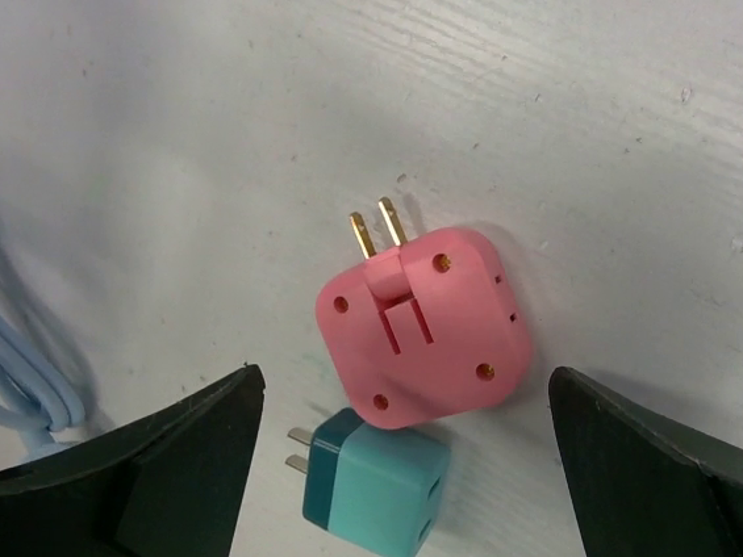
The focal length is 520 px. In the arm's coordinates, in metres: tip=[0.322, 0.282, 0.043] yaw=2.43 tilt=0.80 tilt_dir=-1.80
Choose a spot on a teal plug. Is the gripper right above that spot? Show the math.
Teal plug: pixel (375, 481)
Spot straight below the gripper: (427, 366)
Gap right in the image ≈ -0.014 m
Gap up in the image ≈ -0.039 m
Image right, in the arm's axes = (cos(yaw), sin(yaw)) = (cos(2.43), sin(2.43)) = (-0.757, 0.653)
Image up, in the arm's axes = (-sin(yaw), cos(yaw)) = (-0.653, -0.757)
Move = gap right × image right + gap up × image up = -0.014 × (-0.757, 0.653) + (-0.039) × (-0.653, -0.757) = (0.036, 0.020) m
Goal = tip + move = (0.322, 0.282) + (0.036, 0.020) = (0.358, 0.302) m
Distance to move = √(0.036² + 0.020²) = 0.041 m
Lined up (within 0.02 m)? 0.041 ≥ 0.02, so no
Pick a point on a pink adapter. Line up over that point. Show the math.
Pink adapter: pixel (424, 329)
Spot straight below the gripper: (427, 366)
Gap right in the image ≈ -0.001 m
Gap up in the image ≈ 0.012 m
Image right, in the arm's axes = (cos(yaw), sin(yaw)) = (cos(2.43), sin(2.43)) = (-0.757, 0.653)
Image up, in the arm's axes = (-sin(yaw), cos(yaw)) = (-0.653, -0.757)
Move = gap right × image right + gap up × image up = -0.001 × (-0.757, 0.653) + 0.012 × (-0.653, -0.757) = (-0.007, -0.010) m
Goal = tip + move = (0.322, 0.282) + (-0.007, -0.010) = (0.315, 0.272) m
Distance to move = √((-0.007)² + (-0.010)²) = 0.012 m
Lined up to begin with (within 0.02 m)? 0.012 < 0.02, so yes
